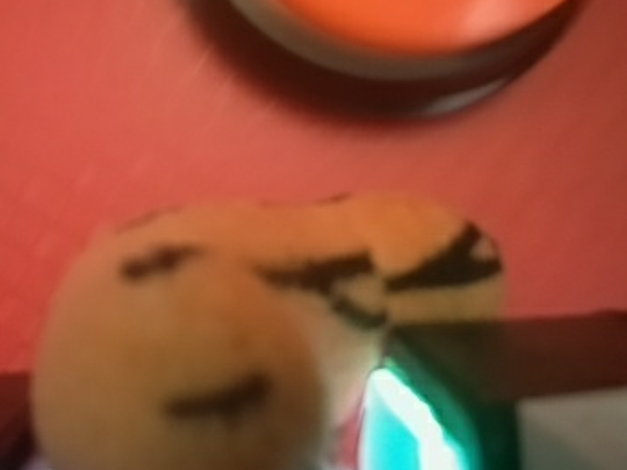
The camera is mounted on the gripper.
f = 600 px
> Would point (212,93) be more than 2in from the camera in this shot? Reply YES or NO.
YES.
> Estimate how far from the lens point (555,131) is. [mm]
Roughly 135mm.
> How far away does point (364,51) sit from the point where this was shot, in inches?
Roughly 4.0in.
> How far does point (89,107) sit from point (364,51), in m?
Roughly 0.061m.
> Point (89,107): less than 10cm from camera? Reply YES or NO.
NO.
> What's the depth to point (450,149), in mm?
Roughly 133mm.
